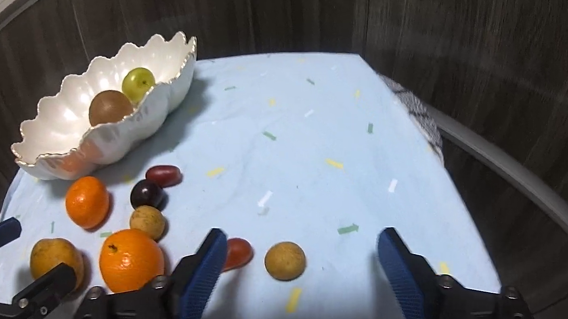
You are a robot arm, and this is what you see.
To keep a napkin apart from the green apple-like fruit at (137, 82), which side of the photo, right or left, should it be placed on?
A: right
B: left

A: right

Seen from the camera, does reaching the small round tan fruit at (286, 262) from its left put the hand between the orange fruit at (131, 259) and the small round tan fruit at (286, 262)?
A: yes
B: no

A: yes

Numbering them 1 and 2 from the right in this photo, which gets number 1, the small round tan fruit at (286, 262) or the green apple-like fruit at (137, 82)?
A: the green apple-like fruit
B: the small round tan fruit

B: the small round tan fruit

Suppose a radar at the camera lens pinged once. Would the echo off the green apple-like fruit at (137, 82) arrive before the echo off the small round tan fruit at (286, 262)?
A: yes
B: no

B: no

